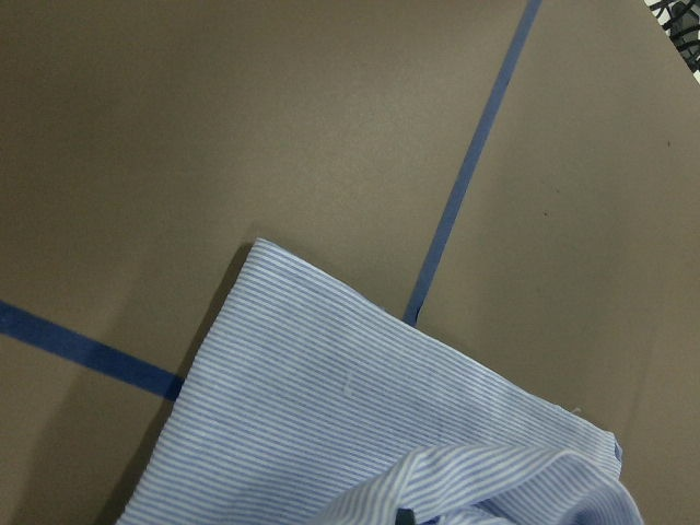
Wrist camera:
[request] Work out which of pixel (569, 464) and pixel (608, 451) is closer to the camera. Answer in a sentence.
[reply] That's pixel (569, 464).
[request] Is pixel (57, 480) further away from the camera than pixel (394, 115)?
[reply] No.
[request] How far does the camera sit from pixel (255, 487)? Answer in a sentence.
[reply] Pixel (255, 487) sits about 8.6 in away.
